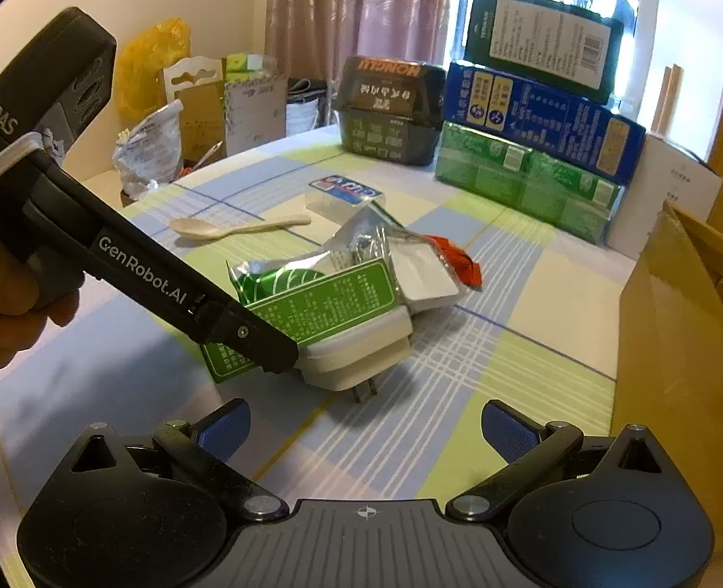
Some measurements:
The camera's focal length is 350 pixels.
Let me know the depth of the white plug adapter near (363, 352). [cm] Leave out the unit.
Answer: 18.0
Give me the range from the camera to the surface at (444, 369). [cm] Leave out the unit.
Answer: 23.5
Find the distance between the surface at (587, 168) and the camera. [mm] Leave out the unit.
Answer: 368
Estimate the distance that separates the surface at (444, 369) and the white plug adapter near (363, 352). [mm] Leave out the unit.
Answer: 82
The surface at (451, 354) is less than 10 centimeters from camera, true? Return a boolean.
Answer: false
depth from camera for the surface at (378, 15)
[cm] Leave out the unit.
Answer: 119.3
